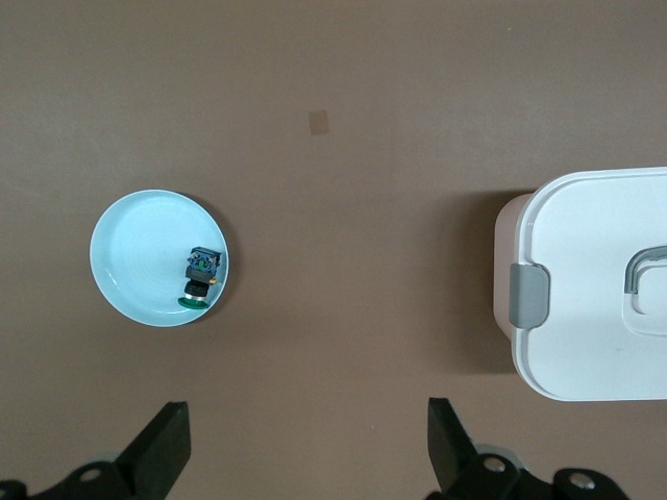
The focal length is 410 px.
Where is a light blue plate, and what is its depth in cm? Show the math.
Pixel: (144, 239)
Edge pixels: (112, 305), (205, 212)
Apparent size = √((205 − 112)² + (305 − 212)²) = 132 px
Real size ≈ 18.3 cm
Distance = focal length × real size / apparent size = 410 × 18.3 / 132 = 56.8 cm
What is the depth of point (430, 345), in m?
0.567
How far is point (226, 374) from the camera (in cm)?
57.9
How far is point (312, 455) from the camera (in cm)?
59.6
